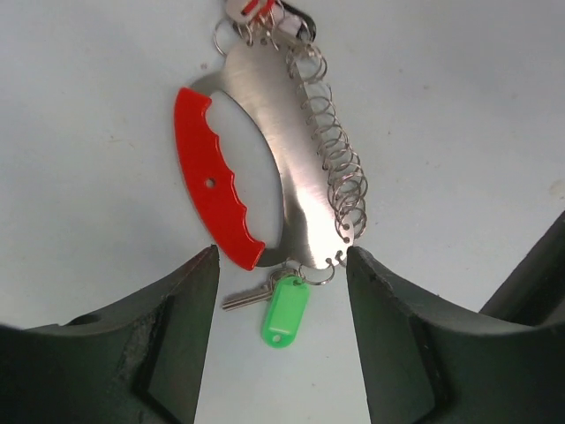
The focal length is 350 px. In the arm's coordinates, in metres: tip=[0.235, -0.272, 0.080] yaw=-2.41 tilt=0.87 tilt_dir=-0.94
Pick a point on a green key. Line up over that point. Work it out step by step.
Green key: at (291, 295)
Where the gripper would land: (270, 241)
Offset right in the picture ≈ 0.013 m
Offset up in the picture ≈ -0.033 m
Picture right, in the arm's axes = (cos(yaw), sin(yaw)) = (cos(-2.41), sin(-2.41)) = (-0.744, -0.668)
Picture up, in the arm's axes = (-sin(yaw), cos(yaw)) = (0.668, -0.744)
Move = offset right × picture right + offset up × picture up = 0.013 × (-0.744, -0.668) + (-0.033) × (0.668, -0.744) = (-0.032, 0.016) m
Target = tip + move = (0.235, -0.272) + (-0.032, 0.016) = (0.203, -0.256) m
Distance to move = √((-0.032)² + 0.016²) = 0.036 m
Lined up before moving (within 0.02 m)? 0.036 ≥ 0.02, so no
